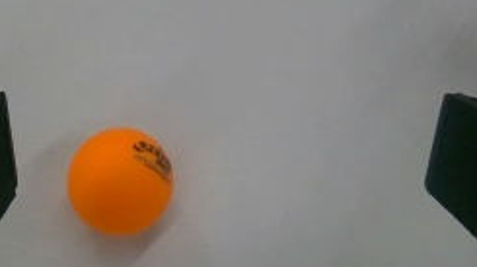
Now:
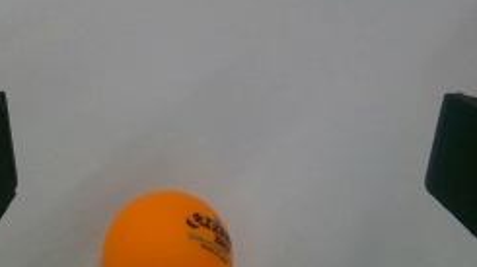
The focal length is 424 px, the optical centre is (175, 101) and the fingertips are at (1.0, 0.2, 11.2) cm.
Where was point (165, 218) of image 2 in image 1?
[117, 146]
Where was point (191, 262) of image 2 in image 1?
[137, 178]
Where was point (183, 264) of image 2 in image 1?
[131, 180]
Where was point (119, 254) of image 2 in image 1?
[81, 175]
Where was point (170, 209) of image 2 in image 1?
[121, 140]
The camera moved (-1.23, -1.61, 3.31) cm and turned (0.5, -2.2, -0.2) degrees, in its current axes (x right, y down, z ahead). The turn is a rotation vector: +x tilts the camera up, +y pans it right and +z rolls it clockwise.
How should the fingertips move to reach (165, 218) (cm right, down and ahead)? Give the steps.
Same point in image 1: (117, 146)
Lens distortion: small
Corrected for the turn = (117, 146) rotated by (-0.5, 2.2, 0.2) degrees = (133, 149)
Parallax in y = 149 - 218 = -69 px
Pixels from centre = 149 - 101 = 48 px
Depth = (focal length · move down - pixels from centre · move ahead) / parallax = (424 · (-1.61) - 48 · 3.31) / (-69) = (-682.64 - 158.88) / (-69) = -841.52 / (-69) = 12.2 cm
Right of the camera = (x - centre x) · depth / focal length = (165 - 175) · 12.2 / 424 = -0.3 cm
Down from the camera = (y - centre y) · depth / focal length = (218 - 101) · 12.2 / 424 = 3.4 cm
From the fingertips = (right, down, depth) - fingertips = (-0.3, 3.4, 12.2) - (1.0, 0.2, 11.2) = (-1.3, 3.2, 1.0) cm
If I closed now, would that point be between the fingertips? no
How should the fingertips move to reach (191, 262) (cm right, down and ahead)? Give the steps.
Same point in image 1: (137, 178)
Lens distortion: small
Corrected for the turn = (137, 178) rotated by (-0.5, 2.2, 0.2) degrees = (153, 182)
Parallax in y = 182 - 262 = -80 px
Pixels from centre = 182 - 101 = 81 px
Depth = (focal length · move down - pixels from centre · move ahead) / parallax = (424 · (-1.61) - 81 · 3.31) / (-80) = (-682.64 - 268.11) / (-80) = -950.75 / (-80) = 11.9 cm
Right of the camera = (x - centre x) · depth / focal length = (191 - 175) · 11.9 / 424 = 0.4 cm
Down from the camera = (y - centre y) · depth / focal length = (262 - 101) · 11.9 / 424 = 4.5 cm
From the fingertips = (right, down, depth) - fingertips = (0.4, 4.5, 11.9) - (1.0, 0.2, 11.2) = (-0.6, 4.3, 0.7) cm
If I closed now, would that point be between the fingertips? no
